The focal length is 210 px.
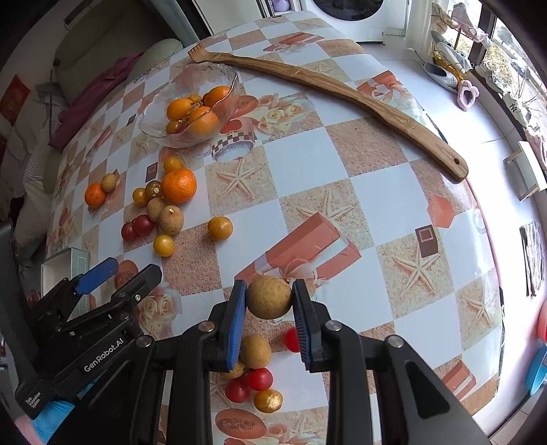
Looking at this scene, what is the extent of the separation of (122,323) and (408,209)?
22.8 cm

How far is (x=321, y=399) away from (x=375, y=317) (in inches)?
3.32

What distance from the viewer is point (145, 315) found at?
0.19m

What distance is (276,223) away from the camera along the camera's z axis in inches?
7.03

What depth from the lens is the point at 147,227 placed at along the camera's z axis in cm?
19.8

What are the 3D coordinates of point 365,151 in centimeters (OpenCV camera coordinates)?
(9.3, -7.8, 17.3)

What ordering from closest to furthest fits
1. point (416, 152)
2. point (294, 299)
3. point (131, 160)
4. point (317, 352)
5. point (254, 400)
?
point (317, 352), point (294, 299), point (254, 400), point (416, 152), point (131, 160)

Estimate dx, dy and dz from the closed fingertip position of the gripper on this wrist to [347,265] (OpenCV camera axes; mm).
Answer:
(61, -12, 28)

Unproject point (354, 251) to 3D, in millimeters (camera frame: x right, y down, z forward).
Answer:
(68, 14, 158)

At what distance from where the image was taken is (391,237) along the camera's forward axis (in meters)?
0.15

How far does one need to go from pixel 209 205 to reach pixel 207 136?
7.6 cm

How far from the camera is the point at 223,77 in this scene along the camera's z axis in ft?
0.69

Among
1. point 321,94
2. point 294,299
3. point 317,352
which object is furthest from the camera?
point 321,94

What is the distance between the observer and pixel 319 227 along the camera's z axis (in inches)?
6.66

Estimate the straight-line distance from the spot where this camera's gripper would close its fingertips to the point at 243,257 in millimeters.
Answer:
56

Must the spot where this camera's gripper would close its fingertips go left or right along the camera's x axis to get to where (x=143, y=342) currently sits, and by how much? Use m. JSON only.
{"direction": "left", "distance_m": 0.048}

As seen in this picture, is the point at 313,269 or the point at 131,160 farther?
the point at 131,160

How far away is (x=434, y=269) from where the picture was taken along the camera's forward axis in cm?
13.6

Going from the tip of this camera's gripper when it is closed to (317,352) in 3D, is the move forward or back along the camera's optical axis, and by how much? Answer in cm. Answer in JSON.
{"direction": "back", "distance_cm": 6.5}

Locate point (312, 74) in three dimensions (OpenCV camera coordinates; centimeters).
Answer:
(5.4, -19.3, 19.8)

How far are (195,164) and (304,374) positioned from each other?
0.23 meters

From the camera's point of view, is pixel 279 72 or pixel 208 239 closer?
pixel 208 239

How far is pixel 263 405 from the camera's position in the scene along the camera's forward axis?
12.7cm

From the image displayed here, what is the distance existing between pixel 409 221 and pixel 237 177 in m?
0.16

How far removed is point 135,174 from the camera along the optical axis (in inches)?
9.50

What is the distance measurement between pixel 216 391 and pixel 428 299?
208mm

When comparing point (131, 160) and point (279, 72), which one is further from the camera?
point (131, 160)
